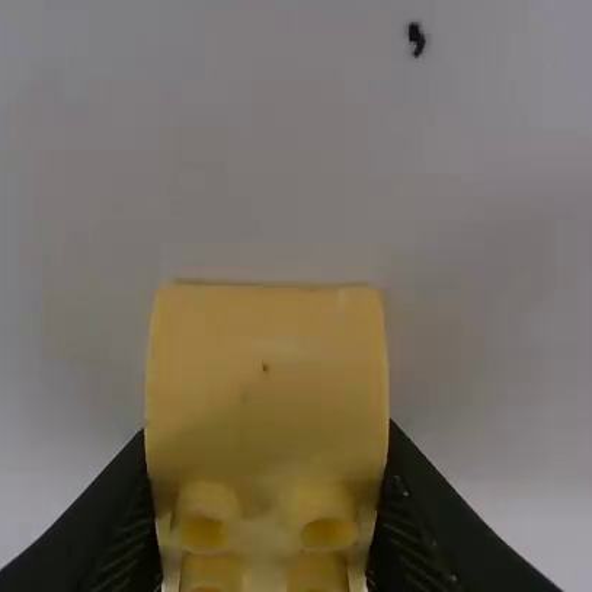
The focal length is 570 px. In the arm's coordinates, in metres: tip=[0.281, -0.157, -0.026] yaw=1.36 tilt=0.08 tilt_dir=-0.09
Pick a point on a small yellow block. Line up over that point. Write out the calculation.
Small yellow block: at (266, 381)
Spot straight below the gripper: (267, 454)
Gap right in the image ≈ 0.000 m
Gap up in the image ≈ 0.025 m
Image right, in the arm's axes = (cos(yaw), sin(yaw)) = (cos(1.36), sin(1.36)) = (0.209, 0.978)
Image up, in the arm's axes = (-sin(yaw), cos(yaw)) = (-0.978, 0.209)
Move = gap right × image right + gap up × image up = 0.000 × (0.209, 0.978) + 0.025 × (-0.978, 0.209) = (-0.024, 0.005) m
Goal = tip + move = (0.281, -0.157) + (-0.024, 0.005) = (0.257, -0.152) m
Length of the move = √((-0.024)² + 0.005²) = 0.025 m
Lined up already (within 0.02 m)? 0.025 ≥ 0.02, so no
